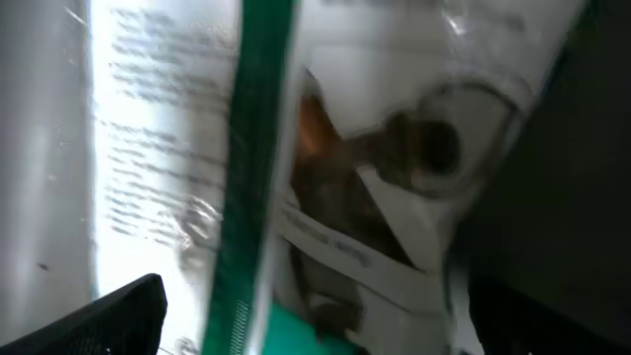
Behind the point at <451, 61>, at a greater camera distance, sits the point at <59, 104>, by 0.04 m.
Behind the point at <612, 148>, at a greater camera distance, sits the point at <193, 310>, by 0.04 m.
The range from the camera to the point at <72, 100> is 0.12 m.
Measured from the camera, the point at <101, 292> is 0.13 m away.
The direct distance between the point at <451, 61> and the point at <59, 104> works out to 0.14 m.
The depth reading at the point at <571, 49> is 0.08 m.
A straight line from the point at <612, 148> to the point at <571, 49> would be 0.03 m long.
